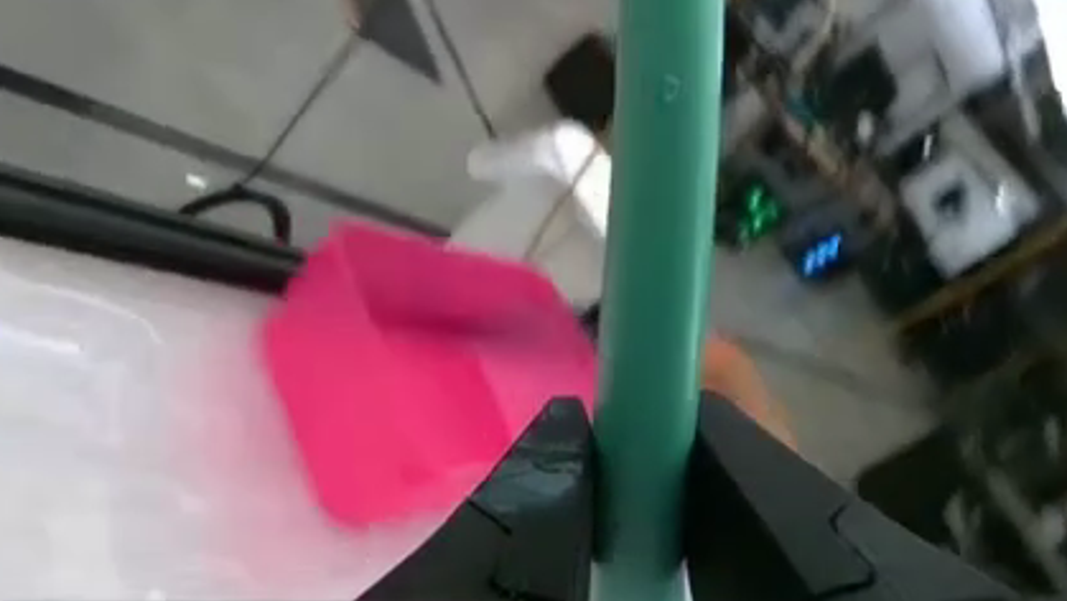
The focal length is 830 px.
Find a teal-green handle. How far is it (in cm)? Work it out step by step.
Position in the image: (671, 29)
Opposite edges: (602, 335), (701, 339)
Apparent size = √((701 − 602)² + (339 − 335)²) = 99 px
True size ≈ 1.1 cm
Distance from the camera = focal length × true size ÷ apparent size = 830 × 1.1 ÷ 99 = 9.2 cm
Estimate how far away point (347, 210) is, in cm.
219.8
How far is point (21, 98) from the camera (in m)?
1.562
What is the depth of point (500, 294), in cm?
49.9
